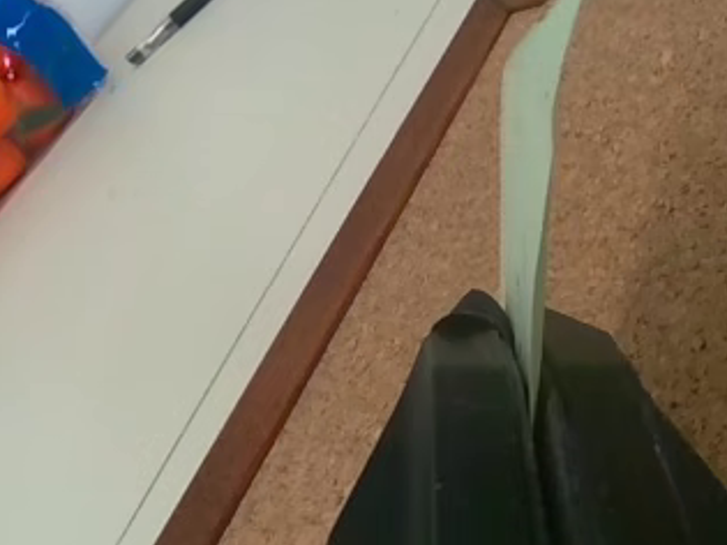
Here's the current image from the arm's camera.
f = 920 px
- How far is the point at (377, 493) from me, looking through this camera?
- 7.0 cm.
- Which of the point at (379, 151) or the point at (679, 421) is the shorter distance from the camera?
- The point at (679, 421).
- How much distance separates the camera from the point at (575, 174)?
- 19.4 cm.
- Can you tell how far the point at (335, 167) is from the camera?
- 30.0 cm.
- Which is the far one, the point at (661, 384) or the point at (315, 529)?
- The point at (315, 529).
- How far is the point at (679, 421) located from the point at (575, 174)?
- 7.2 cm.
